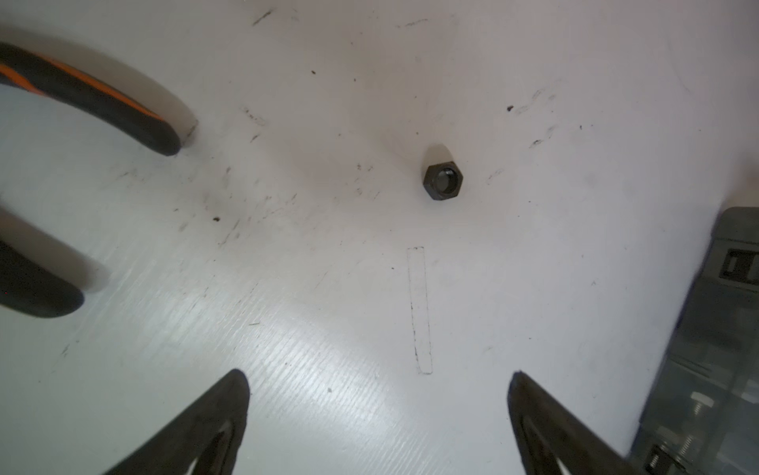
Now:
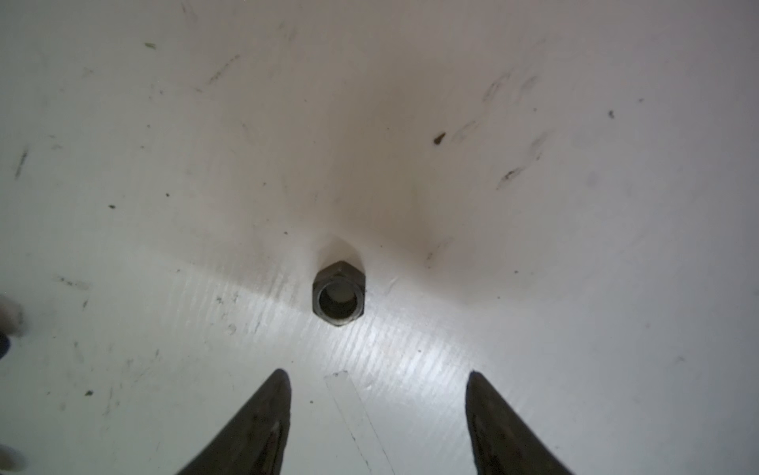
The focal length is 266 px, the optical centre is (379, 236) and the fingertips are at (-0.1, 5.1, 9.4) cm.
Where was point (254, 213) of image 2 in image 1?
[402, 113]
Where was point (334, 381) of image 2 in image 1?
[412, 254]
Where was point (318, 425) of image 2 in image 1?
[390, 289]
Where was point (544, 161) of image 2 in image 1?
[553, 141]
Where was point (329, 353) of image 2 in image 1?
[417, 229]
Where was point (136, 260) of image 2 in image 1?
[312, 116]
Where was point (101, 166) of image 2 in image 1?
[318, 44]
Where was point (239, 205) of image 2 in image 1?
[395, 104]
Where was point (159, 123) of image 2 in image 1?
[367, 34]
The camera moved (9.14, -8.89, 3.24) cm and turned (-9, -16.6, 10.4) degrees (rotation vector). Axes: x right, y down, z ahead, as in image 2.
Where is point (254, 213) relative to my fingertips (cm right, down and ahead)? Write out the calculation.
Match in image 1: (402, 113)
Lens distortion: small
Without the rotation = (402, 113) rotated by (9, 16.6, -10.4) degrees = (459, 38)
Disparity in x = 459 - 254 = 205 px
Pixels from centre = 459 - 379 = 80 px
Depth = (focal length * move right - pixels from centre * move ahead) / disparity = (266 * 9.14 - 80 * 3.24) / 205 = (2431.24 - 259.2) / 205 = 2172.04 / 205 = 10.6 cm
Right of the camera = (x - centre x) * depth / focal length = (254 - 379) * 10.6 / 266 = -5.0 cm
Down from the camera = (y - centre y) * depth / focal length = (213 - 236) * 10.6 / 266 = -0.9 cm
Offset = (right, down, depth) - fingertips = (-5.0, -0.9, 10.6) - (-0.1, 5.1, 9.4) = (-4.9, -6.0, 1.2) cm
Between the fingers? no
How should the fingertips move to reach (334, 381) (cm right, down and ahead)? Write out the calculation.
Match in image 1: (412, 254)
Lens distortion: small
Without the rotation = (412, 254) rotated by (9, 16.6, -10.4) degrees = (495, 198)
Disparity in y = 198 - 381 = -183 px
Pixels from centre = 198 - 236 = -38 px
Depth = (focal length * move down - pixels from centre * move ahead) / disparity = (266 * (-8.89) - (-38) * 3.24) / (-183) = (-2364.74 - (-123.12)) / (-183) = -2241.62 / (-183) = 12.2 cm
Right of the camera ≈ -2.1 cm
Down from the camera ≈ 6.2 cm
Offset = (right, down, depth) - fingertips = (-2.1, 6.2, 12.2) - (-0.1, 5.1, 9.4) = (-2.0, 1.1, 2.8) cm
Between the fingers? no
